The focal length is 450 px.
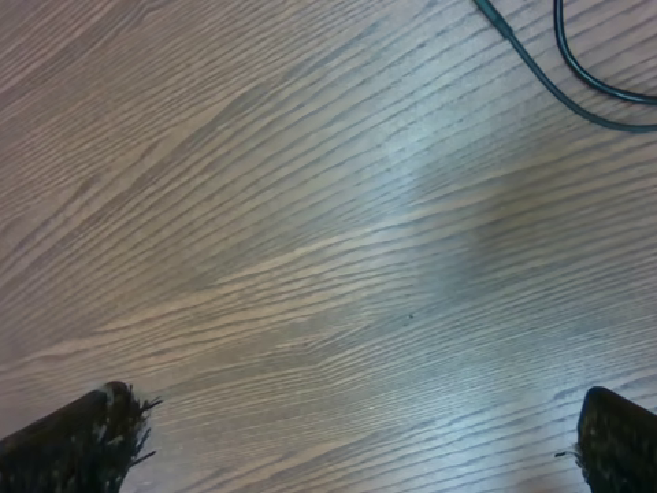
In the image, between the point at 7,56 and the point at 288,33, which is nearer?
the point at 288,33

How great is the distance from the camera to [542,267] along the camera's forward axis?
291 mm

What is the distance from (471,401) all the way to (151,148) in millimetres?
317

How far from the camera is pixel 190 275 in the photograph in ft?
1.24

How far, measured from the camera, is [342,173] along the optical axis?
31.8cm

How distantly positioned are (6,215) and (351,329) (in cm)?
33.2

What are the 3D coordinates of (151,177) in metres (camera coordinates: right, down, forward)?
(-0.141, -0.055, 0.367)

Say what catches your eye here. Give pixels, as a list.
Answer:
- thin black cable (623, 100)

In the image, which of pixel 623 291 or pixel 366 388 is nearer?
pixel 623 291

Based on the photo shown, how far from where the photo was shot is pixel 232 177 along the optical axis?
0.34 meters

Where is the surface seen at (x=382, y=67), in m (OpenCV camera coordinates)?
(0.036, -0.119, 0.292)

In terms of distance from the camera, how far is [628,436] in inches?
2.90

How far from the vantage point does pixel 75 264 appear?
1.358 ft

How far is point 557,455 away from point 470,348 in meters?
0.11

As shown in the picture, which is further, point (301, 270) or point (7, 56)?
point (7, 56)

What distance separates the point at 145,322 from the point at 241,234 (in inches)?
5.15

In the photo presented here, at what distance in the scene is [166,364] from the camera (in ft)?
1.35

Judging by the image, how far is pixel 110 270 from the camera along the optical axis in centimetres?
40.4
